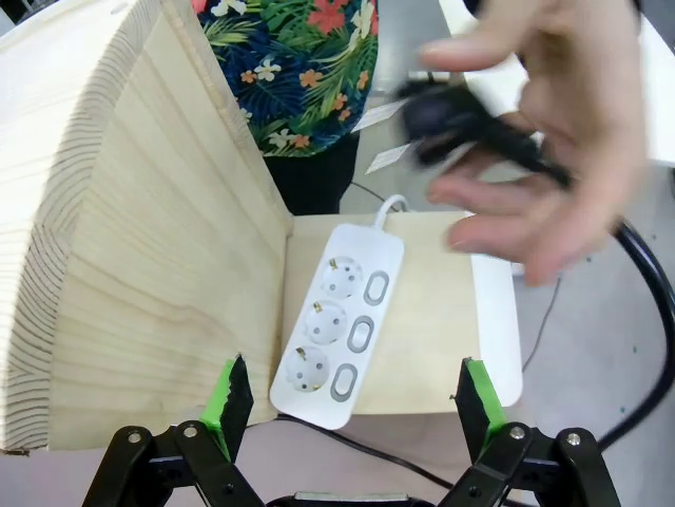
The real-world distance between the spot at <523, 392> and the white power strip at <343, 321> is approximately one hundred eleven centimetres.
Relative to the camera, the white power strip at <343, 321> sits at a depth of thirty-two centimetres.
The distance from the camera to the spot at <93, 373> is ten centimetres.
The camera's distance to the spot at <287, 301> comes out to thirty-six centimetres.
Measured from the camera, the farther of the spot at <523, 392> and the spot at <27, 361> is the spot at <523, 392>.
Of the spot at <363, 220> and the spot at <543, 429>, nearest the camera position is the spot at <363, 220>.
